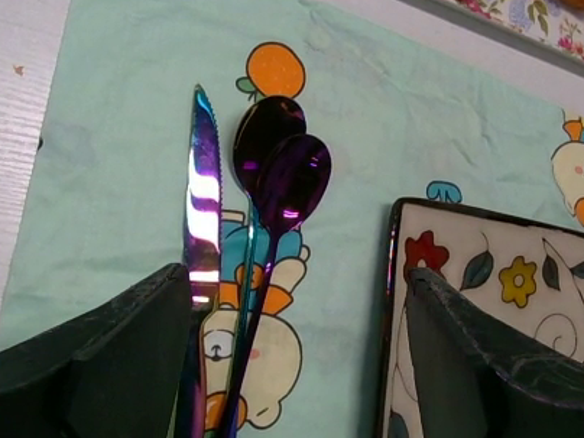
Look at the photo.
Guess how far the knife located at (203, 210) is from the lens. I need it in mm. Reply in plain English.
The knife located at (203, 210) sits about 296 mm away.

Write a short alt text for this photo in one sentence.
Shiny rainbow-coloured cutlery lies on a pale green cartoon-print cloth next to a dark-edged item with a floral design, with black gripper fingers in the foreground.

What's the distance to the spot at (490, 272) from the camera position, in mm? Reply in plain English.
That's 359 mm.

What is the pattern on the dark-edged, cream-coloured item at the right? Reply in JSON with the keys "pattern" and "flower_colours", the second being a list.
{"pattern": "flowers with leaves and curling stems", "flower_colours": ["red", "yellow"]}

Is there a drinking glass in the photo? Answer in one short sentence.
No, there is no drinking glass in view.

